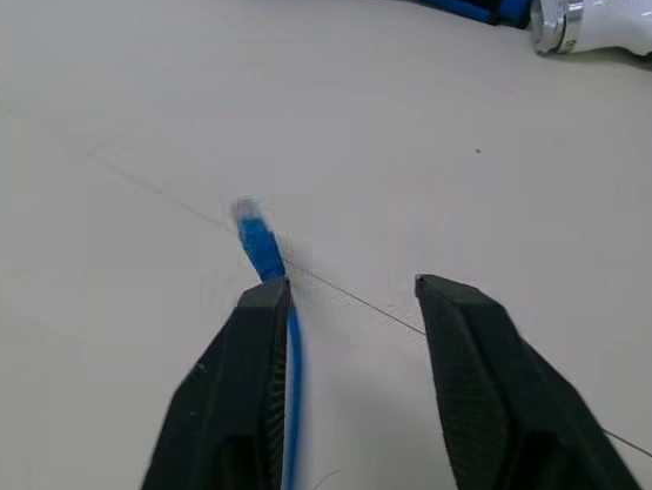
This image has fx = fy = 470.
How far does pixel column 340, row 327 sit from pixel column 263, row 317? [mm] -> Around 97mm
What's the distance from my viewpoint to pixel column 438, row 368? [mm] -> Around 85mm
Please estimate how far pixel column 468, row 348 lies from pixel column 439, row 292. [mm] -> Around 17mm
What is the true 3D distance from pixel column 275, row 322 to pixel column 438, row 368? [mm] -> Around 32mm
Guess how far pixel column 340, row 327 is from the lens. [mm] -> Around 171mm
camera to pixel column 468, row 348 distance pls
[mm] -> Around 71mm
